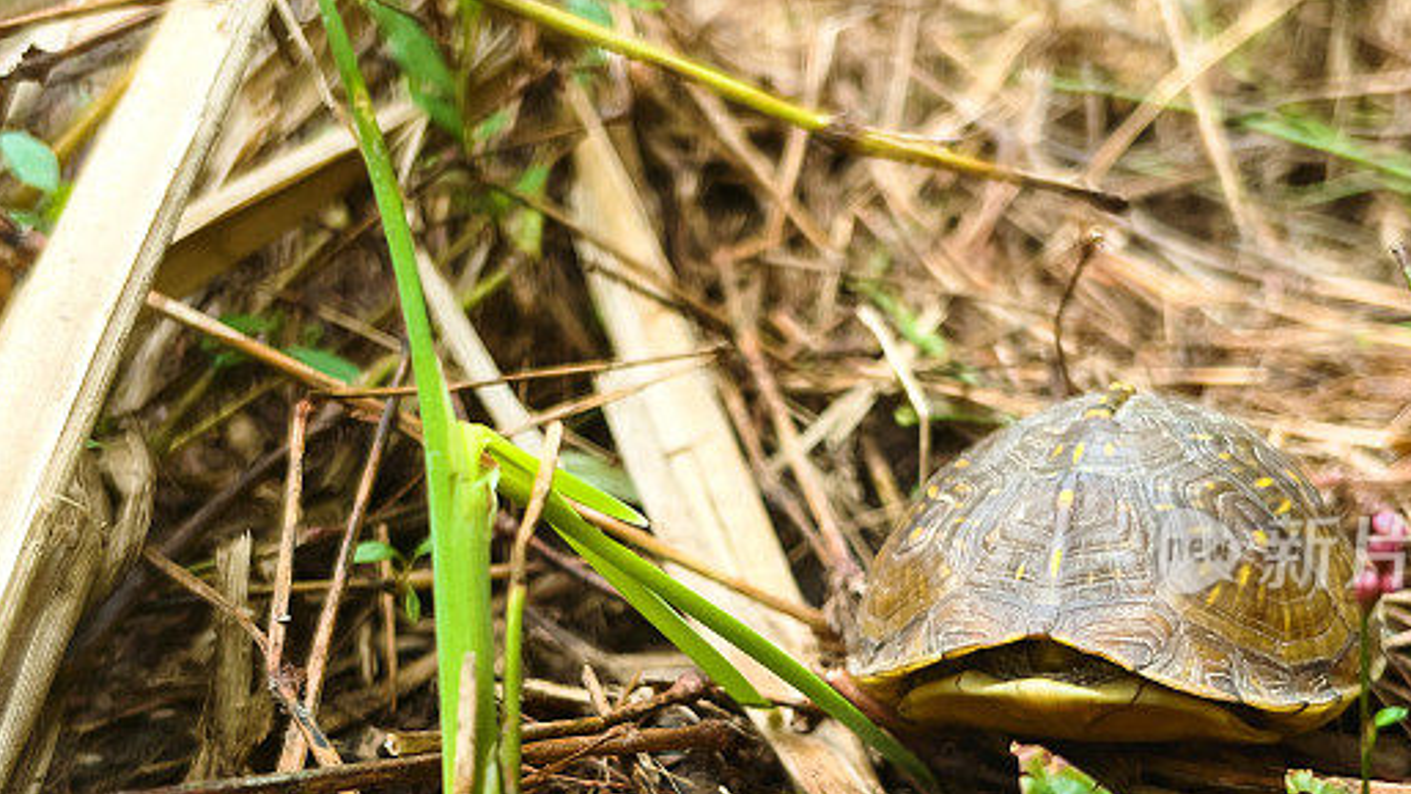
the turtle shell depth: 368 millimeters
the point at (1211, 465) depth: 384 millimeters
the point at (679, 182) depth: 531 millimeters
the point at (133, 174) depth: 339 millimeters
the point at (583, 745) depth: 340 millimeters
range the point at (679, 182) to the turtle shell @ (1121, 564): 224 millimeters
